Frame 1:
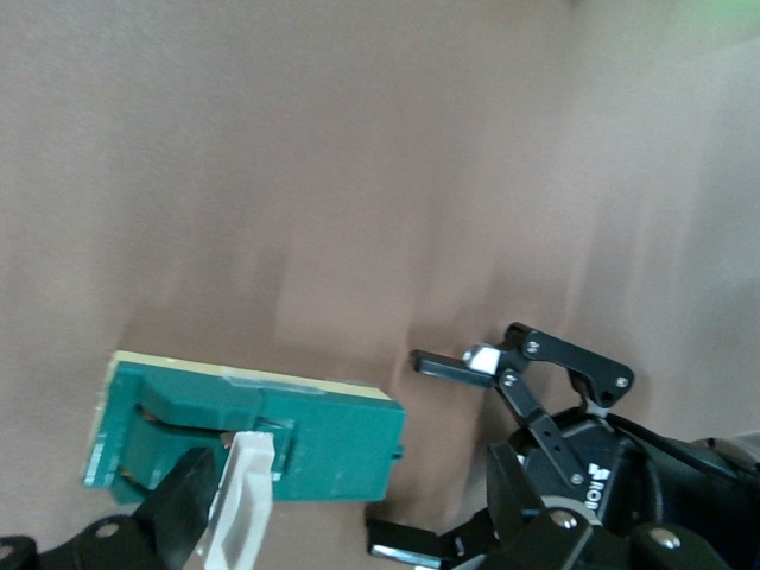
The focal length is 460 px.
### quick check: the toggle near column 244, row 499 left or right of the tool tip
left

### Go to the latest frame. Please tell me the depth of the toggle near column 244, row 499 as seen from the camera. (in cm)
12.6

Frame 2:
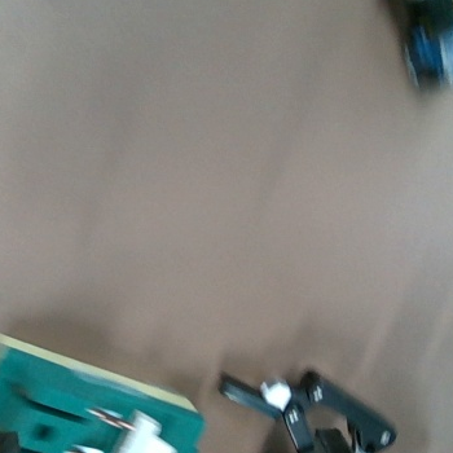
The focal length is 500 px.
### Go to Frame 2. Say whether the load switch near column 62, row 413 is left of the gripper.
Yep

